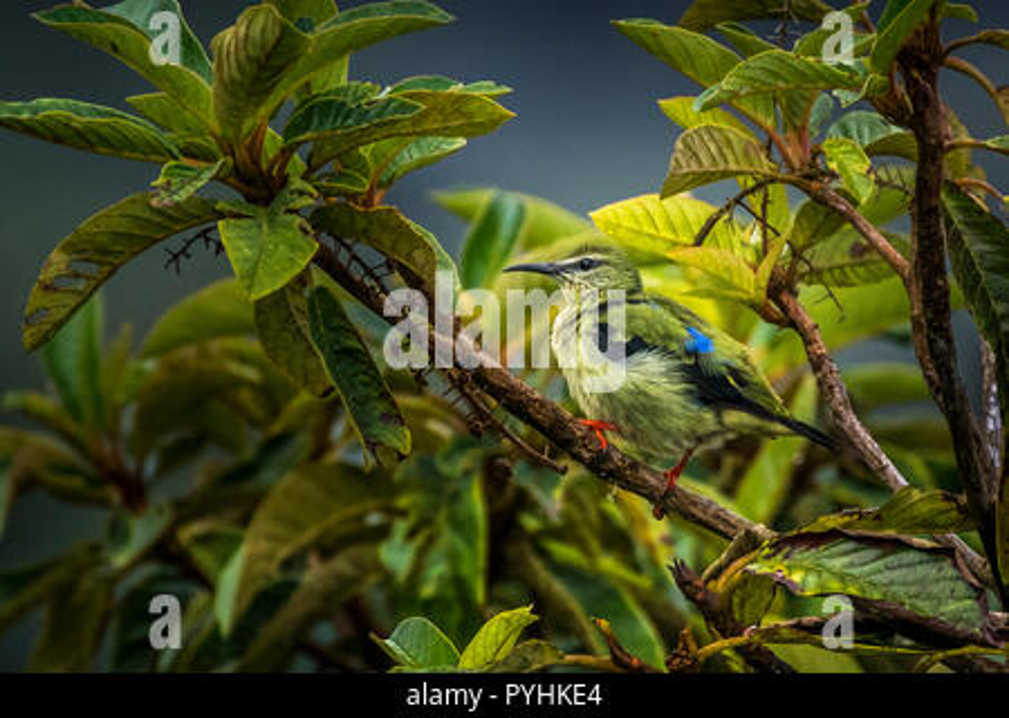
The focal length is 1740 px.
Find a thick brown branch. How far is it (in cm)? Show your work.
Location: (557, 420)
Endpoints: (315, 259), (767, 537)
Size in the image = √((767 − 315)² + (537 − 259)²) = 531 px
True size ≈ 15.8 cm
Distance from the camera = focal length × true size ÷ size in the image = 1740 × 15.8 ÷ 531 = 51.8 cm
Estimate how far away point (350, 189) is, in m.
0.55
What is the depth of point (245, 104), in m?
0.52
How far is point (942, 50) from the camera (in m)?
0.50
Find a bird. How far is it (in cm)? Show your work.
Location: (655, 366)
Endpoints: (523, 263), (835, 449)
Size in the image = √((835 − 523)² + (449 − 263)²) = 363 px
True size ≈ 11.7 cm
Distance from the camera = focal length × true size ÷ size in the image = 1740 × 11.7 ÷ 363 = 56.1 cm
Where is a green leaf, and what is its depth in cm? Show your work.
Location: (873, 575)
Endpoints: (763, 550), (976, 595)
Size in the image = √((976 − 763)² + (595 − 550)²) = 218 px
True size ≈ 6.6 cm
Distance from the camera = focal length × true size ÷ size in the image = 1740 × 6.6 ÷ 218 = 52.7 cm
